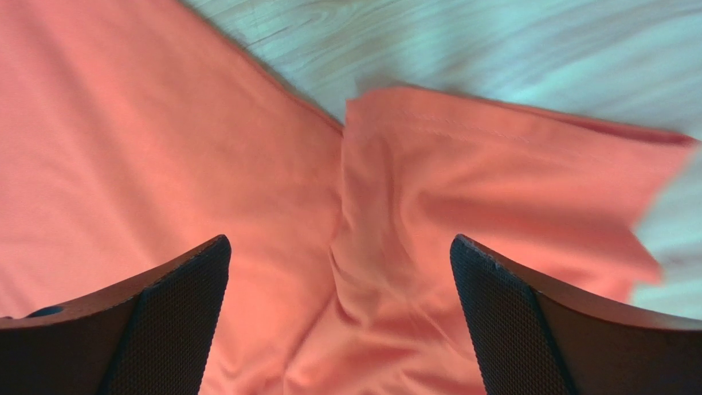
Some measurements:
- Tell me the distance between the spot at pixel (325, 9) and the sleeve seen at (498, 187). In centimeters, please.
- 11.6 centimeters.
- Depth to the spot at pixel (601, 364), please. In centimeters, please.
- 6.3 centimeters.
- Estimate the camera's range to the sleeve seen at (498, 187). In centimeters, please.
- 18.4 centimeters.
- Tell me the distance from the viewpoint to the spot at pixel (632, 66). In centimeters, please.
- 15.1 centimeters.
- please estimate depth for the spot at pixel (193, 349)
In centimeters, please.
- 11.1 centimeters.
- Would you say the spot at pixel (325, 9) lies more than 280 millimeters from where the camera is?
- No.
